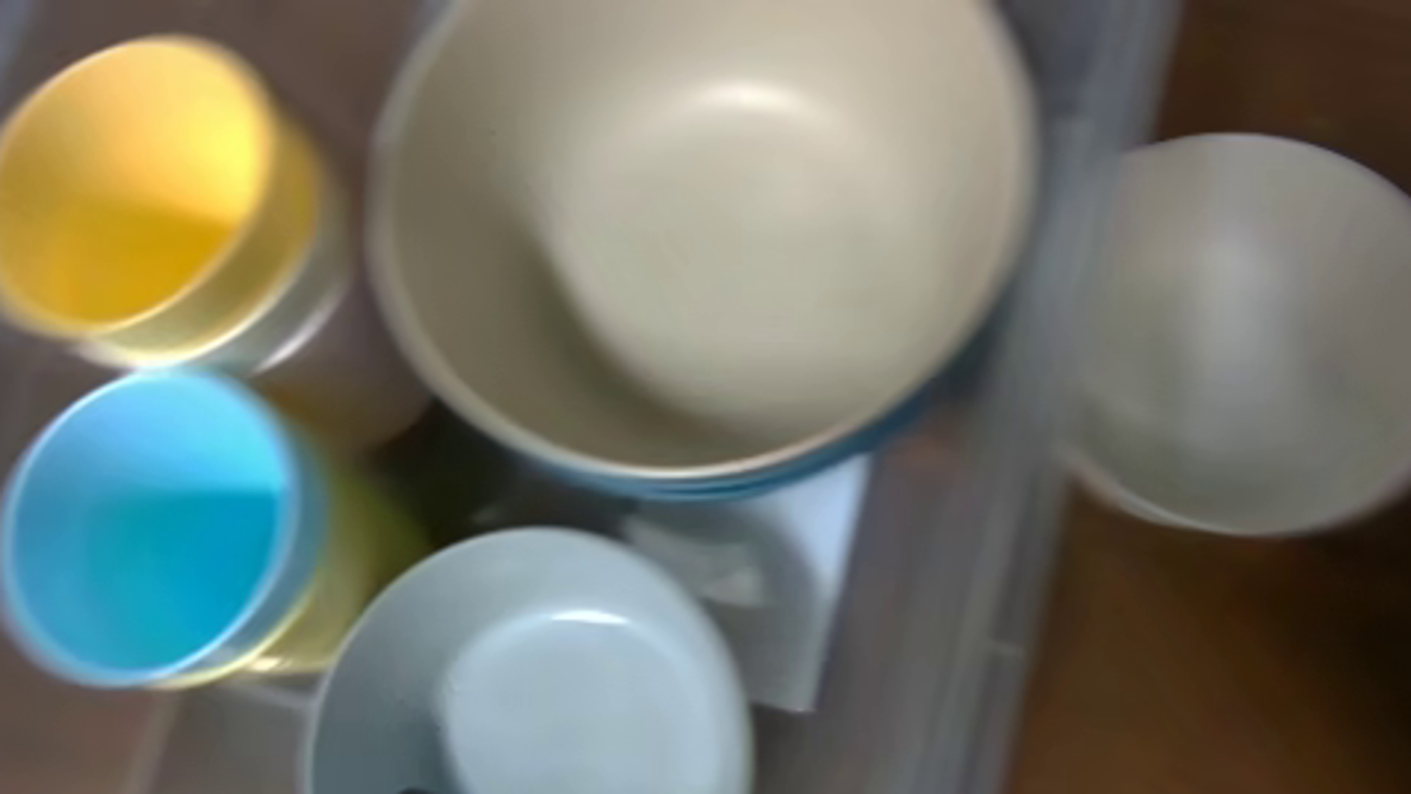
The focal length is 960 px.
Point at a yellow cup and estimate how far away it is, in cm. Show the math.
Pixel: (146, 190)
Edge pixels: (7, 316), (269, 101)
Span in pixels = √((269 − 7)² + (316 − 101)²) = 339 px
True span ≈ 8.1 cm
Distance from the camera = focal length × true span / span in pixels = 960 × 8.1 / 339 = 22.9 cm
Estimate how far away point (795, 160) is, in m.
0.308
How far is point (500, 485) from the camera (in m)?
0.335
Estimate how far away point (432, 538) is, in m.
0.334
